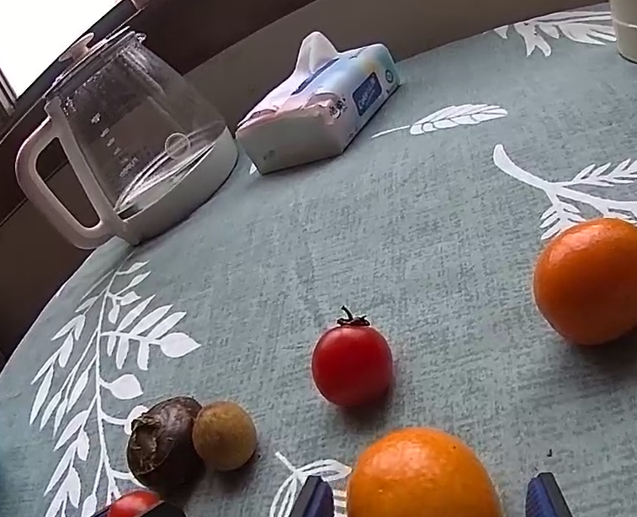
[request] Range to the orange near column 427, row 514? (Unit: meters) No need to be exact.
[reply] 0.10 m
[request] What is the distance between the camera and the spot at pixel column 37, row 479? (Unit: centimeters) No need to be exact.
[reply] 27 cm
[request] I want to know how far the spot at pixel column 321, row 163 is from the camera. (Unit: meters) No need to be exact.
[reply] 0.39 m
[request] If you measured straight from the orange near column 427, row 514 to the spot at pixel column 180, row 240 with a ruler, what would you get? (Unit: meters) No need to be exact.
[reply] 0.35 m
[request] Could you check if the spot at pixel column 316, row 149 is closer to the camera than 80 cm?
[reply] yes
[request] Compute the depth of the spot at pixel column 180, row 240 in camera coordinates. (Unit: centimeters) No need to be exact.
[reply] 41 cm
